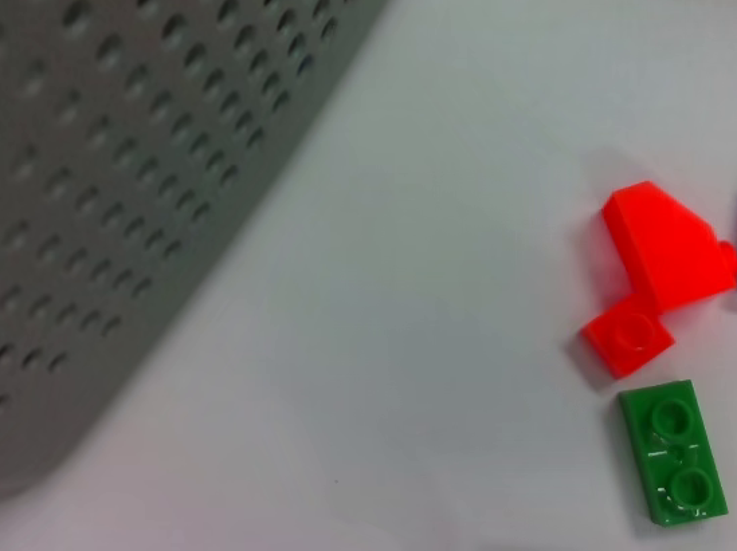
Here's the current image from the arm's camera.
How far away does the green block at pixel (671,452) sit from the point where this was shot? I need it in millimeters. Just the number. 191
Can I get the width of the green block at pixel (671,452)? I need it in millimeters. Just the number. 17
